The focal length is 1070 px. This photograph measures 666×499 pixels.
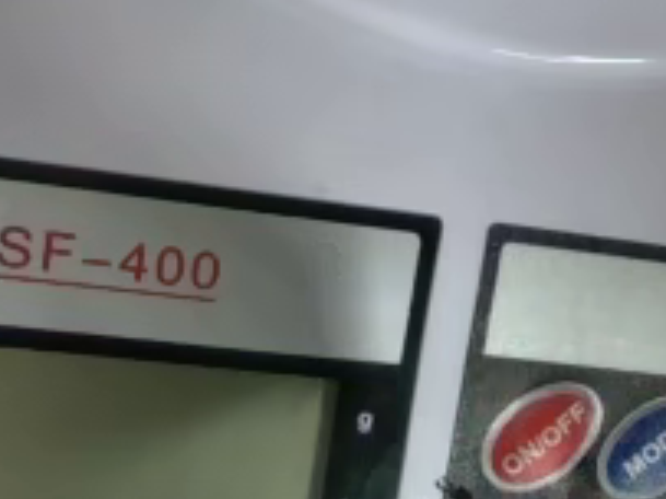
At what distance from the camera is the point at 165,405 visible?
4.77 inches

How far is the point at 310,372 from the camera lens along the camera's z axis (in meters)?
0.122

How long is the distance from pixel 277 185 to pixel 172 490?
0.036 meters

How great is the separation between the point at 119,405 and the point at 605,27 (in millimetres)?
66

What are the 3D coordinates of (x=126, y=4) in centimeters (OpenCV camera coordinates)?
(-2.1, -2.5, 11.4)

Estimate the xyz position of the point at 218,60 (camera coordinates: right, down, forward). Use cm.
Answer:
(-1.2, -2.0, 11.5)

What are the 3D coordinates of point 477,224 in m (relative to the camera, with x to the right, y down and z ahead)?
(0.017, -0.003, 0.120)

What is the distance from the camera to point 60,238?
0.384ft

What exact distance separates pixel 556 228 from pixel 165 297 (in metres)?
0.044

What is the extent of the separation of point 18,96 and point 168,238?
2.1 centimetres

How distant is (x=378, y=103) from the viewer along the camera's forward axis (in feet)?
0.384

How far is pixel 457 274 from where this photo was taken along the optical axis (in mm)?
121

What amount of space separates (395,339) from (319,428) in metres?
0.013

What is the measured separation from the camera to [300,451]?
4.85 inches

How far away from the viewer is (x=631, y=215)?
0.399 ft

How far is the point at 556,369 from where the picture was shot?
12.4 centimetres

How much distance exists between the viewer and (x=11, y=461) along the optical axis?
0.396 feet
